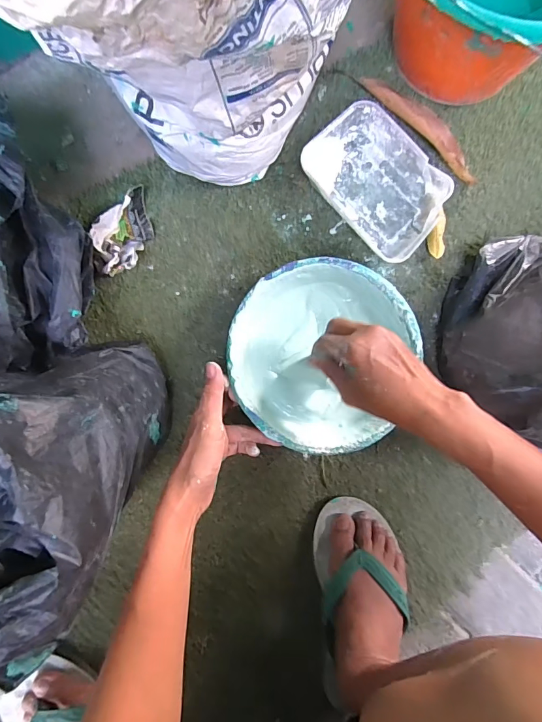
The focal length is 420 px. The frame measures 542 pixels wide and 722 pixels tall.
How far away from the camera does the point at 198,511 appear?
0.36 metres

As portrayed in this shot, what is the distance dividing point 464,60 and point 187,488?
50.4 centimetres

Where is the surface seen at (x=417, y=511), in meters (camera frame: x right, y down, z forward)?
(0.179, 0.184, 0.513)

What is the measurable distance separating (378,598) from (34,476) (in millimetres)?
382

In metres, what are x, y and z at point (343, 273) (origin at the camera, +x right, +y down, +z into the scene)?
(0.078, -0.093, 0.449)

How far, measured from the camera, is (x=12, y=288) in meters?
0.38

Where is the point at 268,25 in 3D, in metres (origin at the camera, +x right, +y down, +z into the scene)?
(-0.002, -0.210, 0.263)

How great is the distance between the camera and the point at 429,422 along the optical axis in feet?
1.07

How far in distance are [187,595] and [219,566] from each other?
14.4cm

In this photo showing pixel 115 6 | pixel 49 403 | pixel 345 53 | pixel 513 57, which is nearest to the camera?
pixel 115 6

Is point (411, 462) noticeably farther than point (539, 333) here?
Yes

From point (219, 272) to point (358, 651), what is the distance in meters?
0.44

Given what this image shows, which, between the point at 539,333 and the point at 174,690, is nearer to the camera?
the point at 174,690

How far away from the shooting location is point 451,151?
19.64 inches

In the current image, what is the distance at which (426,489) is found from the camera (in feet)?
1.69

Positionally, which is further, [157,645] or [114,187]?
[114,187]

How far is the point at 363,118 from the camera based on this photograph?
499 mm

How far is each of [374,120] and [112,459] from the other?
463 mm

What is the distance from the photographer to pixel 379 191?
1.673ft

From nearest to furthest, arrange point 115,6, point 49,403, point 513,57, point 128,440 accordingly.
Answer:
point 115,6 → point 49,403 → point 128,440 → point 513,57

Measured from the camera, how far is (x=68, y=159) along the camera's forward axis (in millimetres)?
488

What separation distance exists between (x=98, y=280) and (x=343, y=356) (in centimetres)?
30.2

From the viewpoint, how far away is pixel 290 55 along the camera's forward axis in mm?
338
